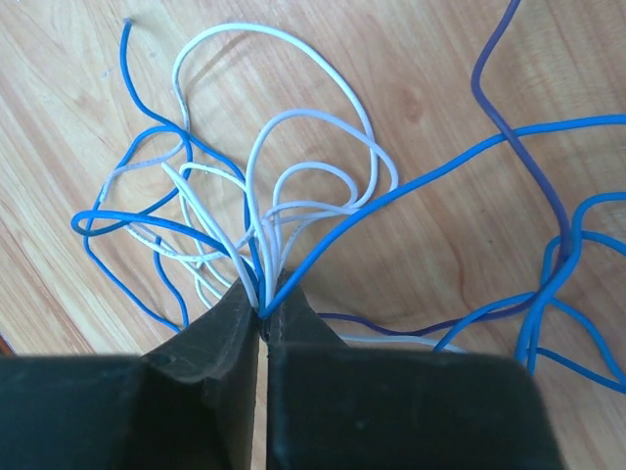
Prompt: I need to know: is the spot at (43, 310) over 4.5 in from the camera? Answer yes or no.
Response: yes

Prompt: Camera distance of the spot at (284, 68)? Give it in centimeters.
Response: roughly 12.3 cm

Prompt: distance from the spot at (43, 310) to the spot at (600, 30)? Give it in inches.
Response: roughly 9.9 in

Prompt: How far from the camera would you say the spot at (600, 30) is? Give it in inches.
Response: roughly 3.9 in

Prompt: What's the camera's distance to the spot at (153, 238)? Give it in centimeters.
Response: roughly 16.4 cm

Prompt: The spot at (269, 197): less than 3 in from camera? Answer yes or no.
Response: no

